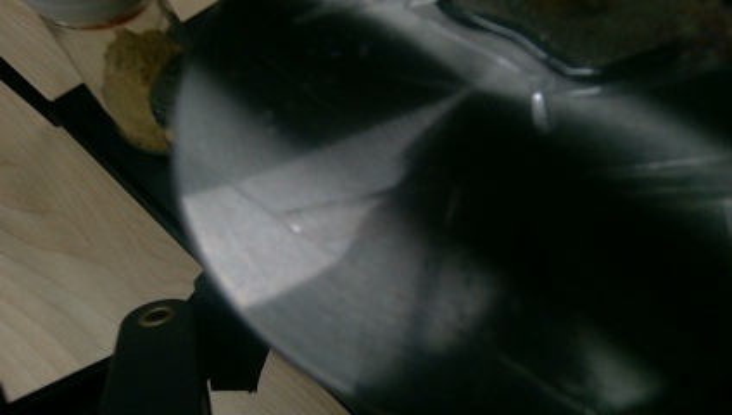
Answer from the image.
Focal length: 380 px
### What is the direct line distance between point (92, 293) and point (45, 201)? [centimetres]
Looks like 8.3 centimetres.

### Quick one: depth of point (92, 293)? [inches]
Roughly 9.0 inches.

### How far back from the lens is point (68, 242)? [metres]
That's 0.243 metres.

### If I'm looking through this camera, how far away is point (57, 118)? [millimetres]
Depth: 285 millimetres.

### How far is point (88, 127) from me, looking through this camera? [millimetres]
285 millimetres, roughly.

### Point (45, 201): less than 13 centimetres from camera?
no

